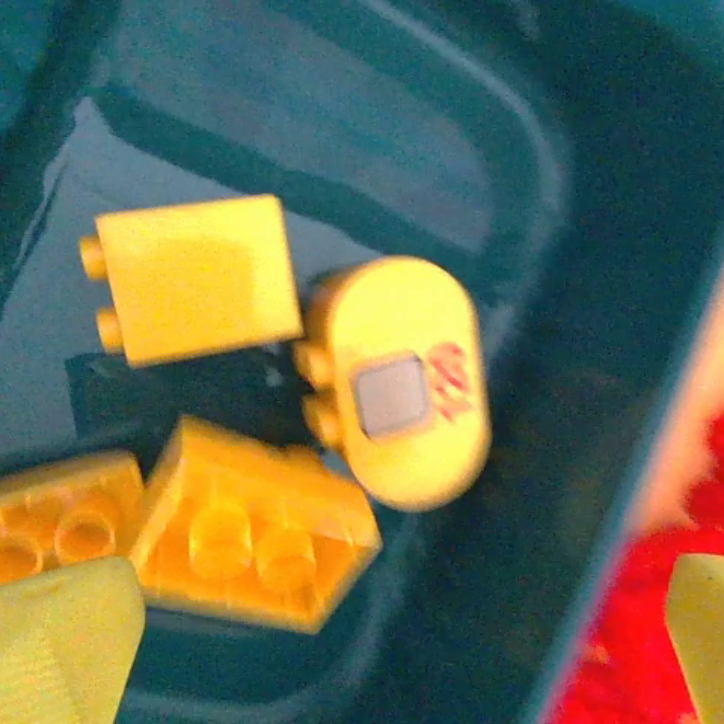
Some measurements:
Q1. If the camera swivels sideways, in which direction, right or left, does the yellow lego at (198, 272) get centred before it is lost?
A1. left

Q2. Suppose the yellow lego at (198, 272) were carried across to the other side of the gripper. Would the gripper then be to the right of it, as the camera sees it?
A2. no

